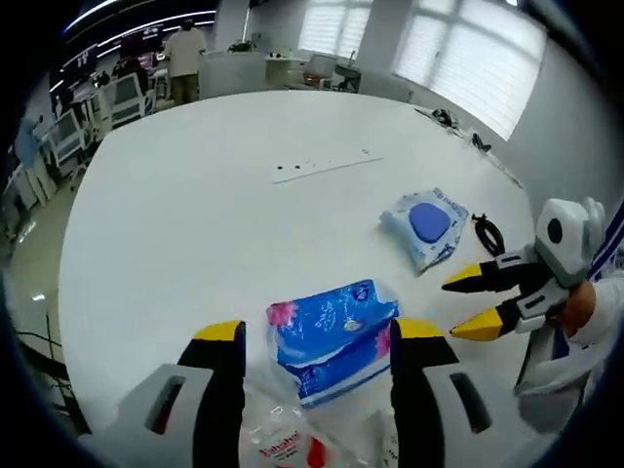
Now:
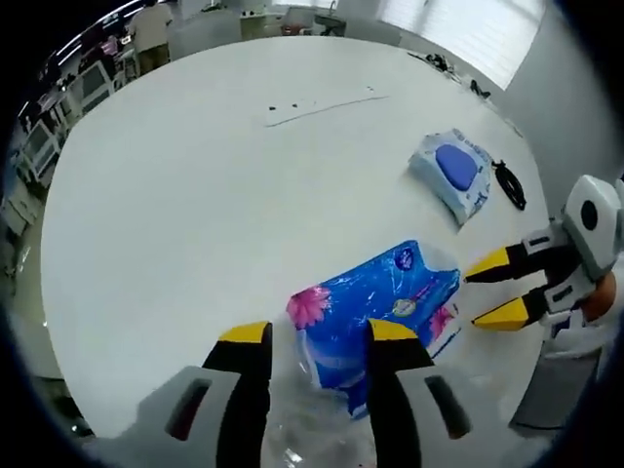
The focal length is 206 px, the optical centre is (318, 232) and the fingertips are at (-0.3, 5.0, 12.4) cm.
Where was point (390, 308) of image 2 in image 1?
[342, 325]
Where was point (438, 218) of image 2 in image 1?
[399, 265]
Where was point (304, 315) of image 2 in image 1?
[277, 318]
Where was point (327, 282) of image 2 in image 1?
[297, 300]
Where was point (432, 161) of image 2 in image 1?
[402, 218]
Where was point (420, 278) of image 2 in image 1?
[371, 307]
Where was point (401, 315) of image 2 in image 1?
[349, 331]
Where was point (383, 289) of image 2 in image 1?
[338, 311]
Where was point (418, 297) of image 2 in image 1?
[366, 321]
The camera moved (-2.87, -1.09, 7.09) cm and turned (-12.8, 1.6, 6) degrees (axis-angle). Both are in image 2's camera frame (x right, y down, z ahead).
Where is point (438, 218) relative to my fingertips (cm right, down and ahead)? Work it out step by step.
Same point in image 1: (399, 265)
Lens distortion: too large to triangulate
Depth ≈ 20.7 cm
Right of the camera ≈ 13.8 cm
Down from the camera ≈ -1.5 cm
Offset = (right, down, depth) - fingertips = (13.8, -1.5, 20.7) - (-0.3, 5.0, 12.4) = (14.1, -6.5, 8.3) cm
Between the fingers? no
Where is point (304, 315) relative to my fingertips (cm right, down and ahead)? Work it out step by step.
Same point in image 1: (277, 318)
Lens distortion: too large to triangulate
Depth ≈ 13.0 cm
Right of the camera ≈ -0.9 cm
Down from the camera ≈ 5.6 cm
Offset = (right, down, depth) - fingertips = (-0.9, 5.6, 13.0) - (-0.3, 5.0, 12.4) = (-0.6, 0.6, 0.6) cm
Between the fingers? maybe
